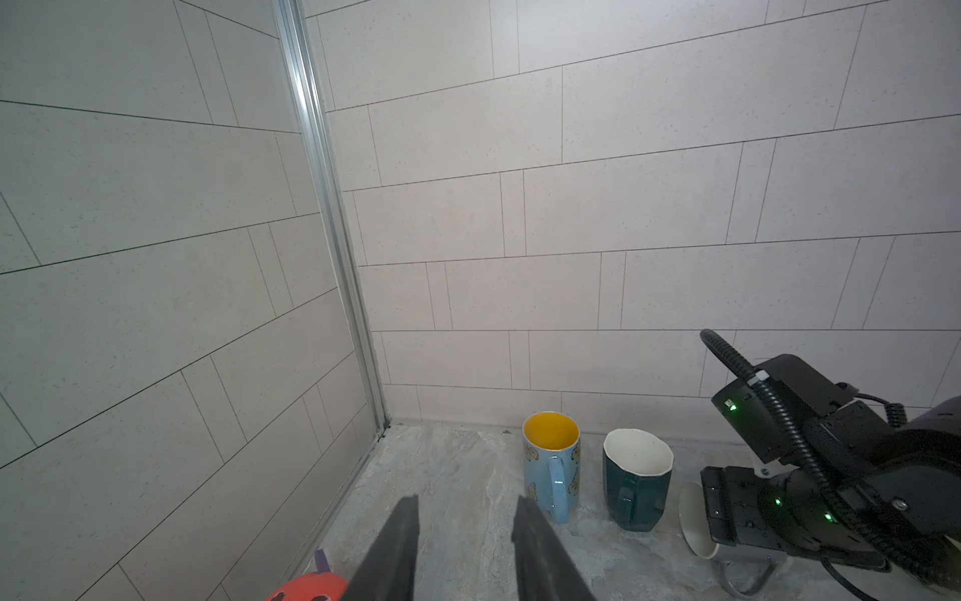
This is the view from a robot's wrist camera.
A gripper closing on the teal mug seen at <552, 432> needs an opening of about 7.8 cm.
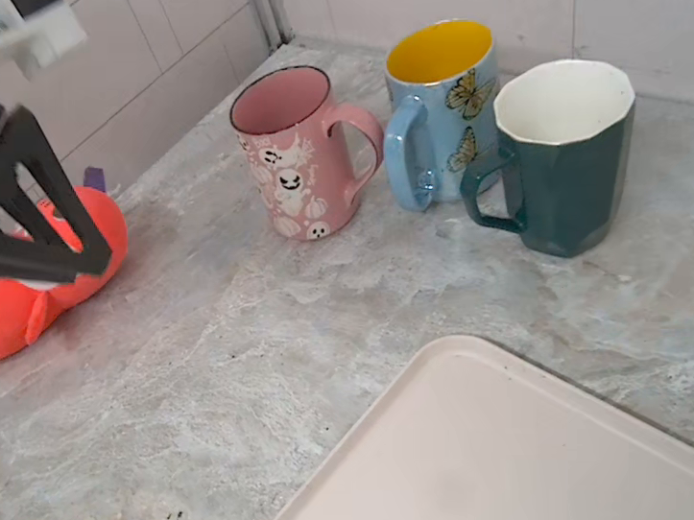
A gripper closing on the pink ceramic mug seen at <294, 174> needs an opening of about 11.2 cm.
